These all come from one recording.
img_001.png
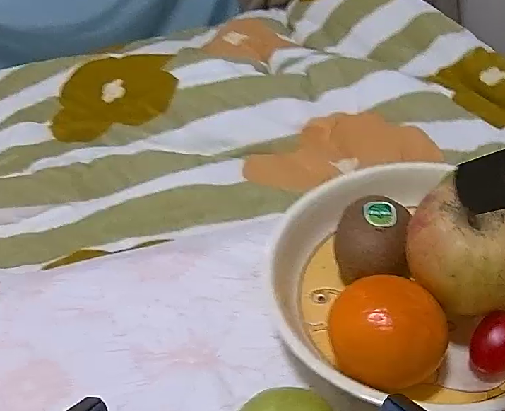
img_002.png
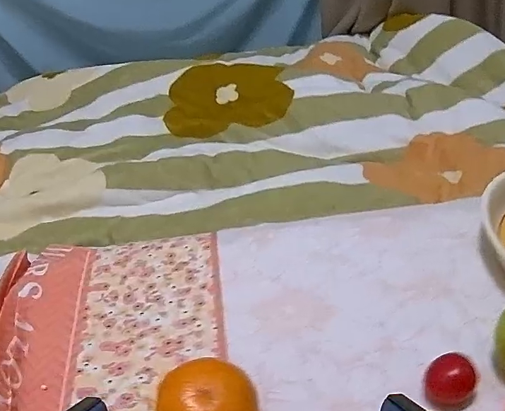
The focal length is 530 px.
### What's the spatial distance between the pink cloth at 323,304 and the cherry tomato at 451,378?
11.6 cm

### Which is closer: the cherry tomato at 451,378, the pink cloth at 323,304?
the cherry tomato

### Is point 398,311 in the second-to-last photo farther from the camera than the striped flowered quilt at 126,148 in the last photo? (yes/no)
no

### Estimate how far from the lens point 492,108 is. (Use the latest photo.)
92.8 cm

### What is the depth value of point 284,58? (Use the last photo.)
133.0 cm

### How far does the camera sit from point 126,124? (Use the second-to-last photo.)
88.7 cm

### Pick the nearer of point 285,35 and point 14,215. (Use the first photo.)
point 14,215

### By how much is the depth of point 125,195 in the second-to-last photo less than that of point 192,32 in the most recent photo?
78.3 cm

